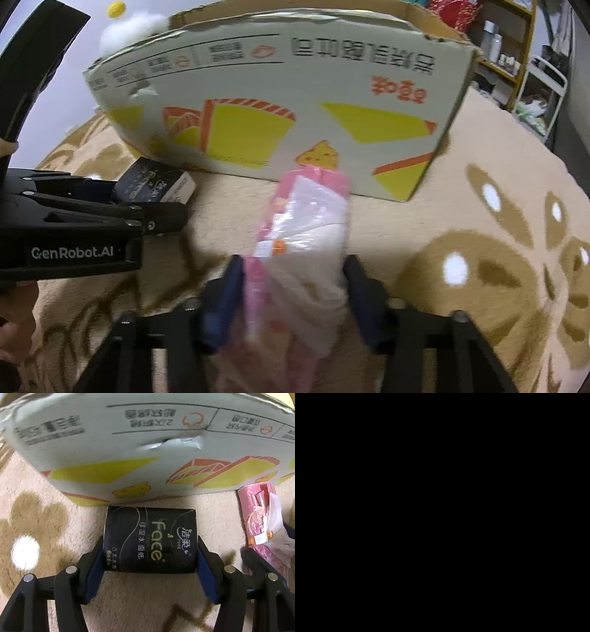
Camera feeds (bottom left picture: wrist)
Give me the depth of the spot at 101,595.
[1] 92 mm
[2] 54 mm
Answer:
[1]
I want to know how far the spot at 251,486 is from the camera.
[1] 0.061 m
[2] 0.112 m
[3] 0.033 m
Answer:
[2]
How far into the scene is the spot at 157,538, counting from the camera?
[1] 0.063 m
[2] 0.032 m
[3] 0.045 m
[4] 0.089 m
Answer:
[4]
